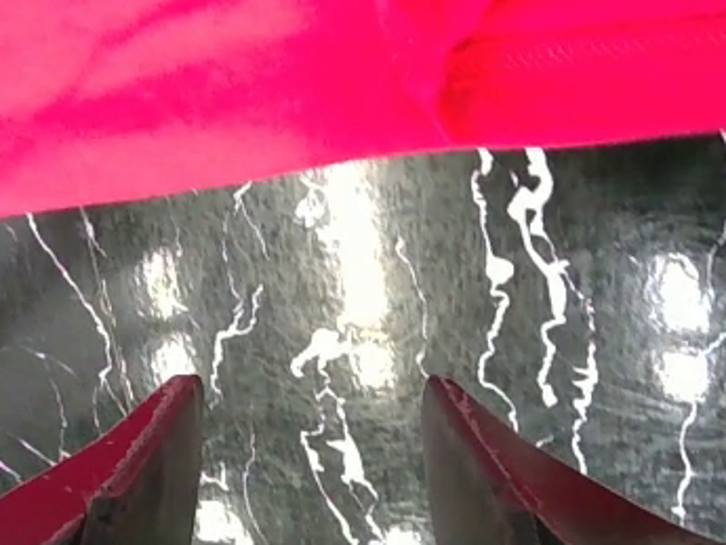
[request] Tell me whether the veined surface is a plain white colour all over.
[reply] No, it is dark with white veins running through it.
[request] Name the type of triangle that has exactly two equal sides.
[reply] Isosceles triangle
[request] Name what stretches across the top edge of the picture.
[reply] Bright pinkish-red fabric
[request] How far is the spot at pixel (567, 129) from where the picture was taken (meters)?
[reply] Roughly 0.192 m.
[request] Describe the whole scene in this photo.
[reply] A bright pinkish-red piece of fabric with a stitched seam stretches across the top of the view, lying on a dark, glossy surface with white marble-like veins. Bright light reflections shine on the surface. Two dark red gripper fingers reach in from the bottom corners.
